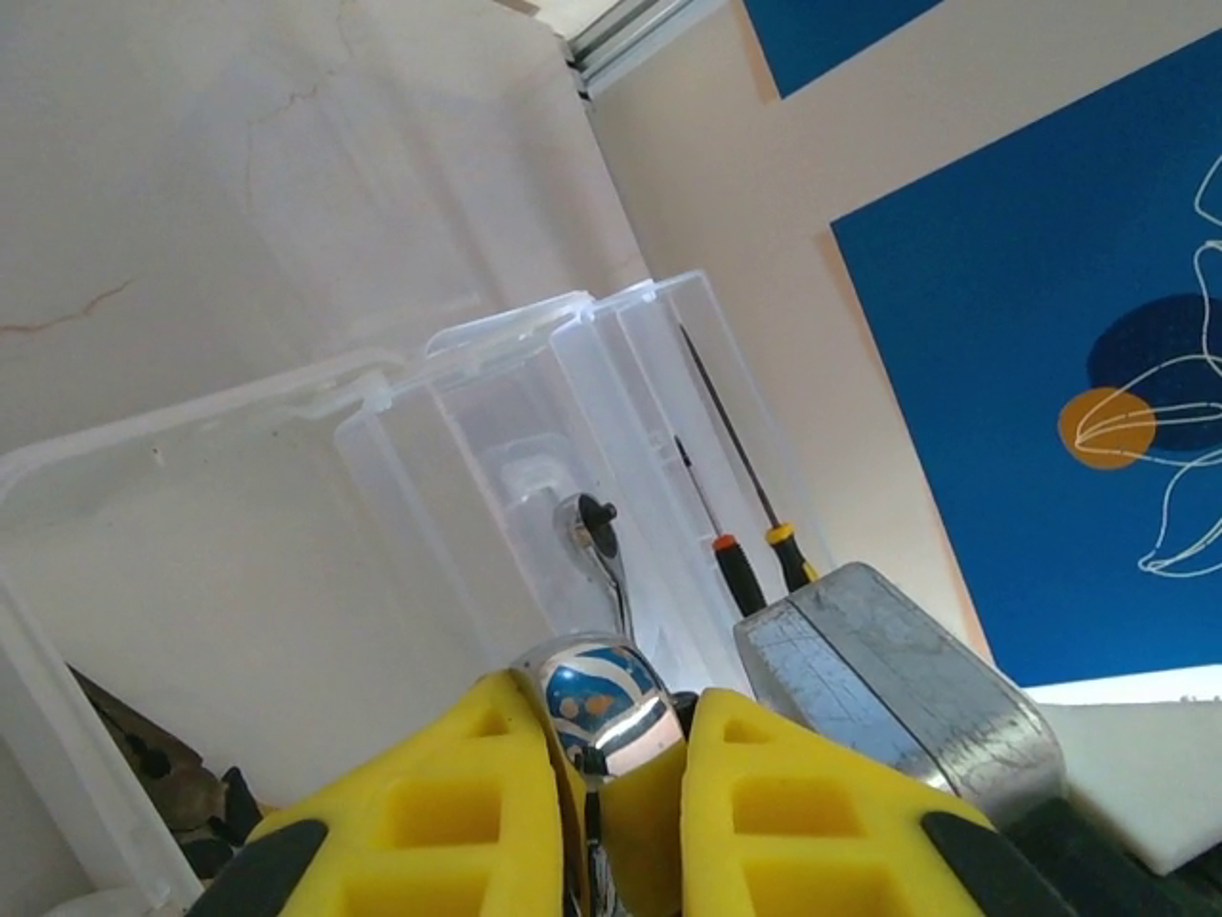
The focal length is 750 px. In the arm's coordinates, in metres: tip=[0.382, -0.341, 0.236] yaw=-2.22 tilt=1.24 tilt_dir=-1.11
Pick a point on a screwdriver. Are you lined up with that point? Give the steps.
Screwdriver: at (783, 539)
Spot straight below the gripper: (130, 821)
Gap right in the picture ~ 0.248 m
Gap up in the picture ~ 0.146 m
Picture right, in the arm's axes = (cos(yaw), sin(yaw)) = (cos(-2.22), sin(-2.22)) = (-0.605, -0.797)
Picture up, in the arm's axes = (-sin(yaw), cos(yaw)) = (0.797, -0.605)
Move = gap right * picture right + gap up * picture up = 0.248 * (-0.605, -0.797) + 0.146 * (0.797, -0.605) = (-0.034, -0.286) m
Target = tip + move = (0.382, -0.341) + (-0.034, -0.286) = (0.348, -0.627) m
Distance to move = sqrt((-0.034)**2 + (-0.286)**2) = 0.288 m
Lined up (within 0.02 m)? 0.288 >= 0.02, so no
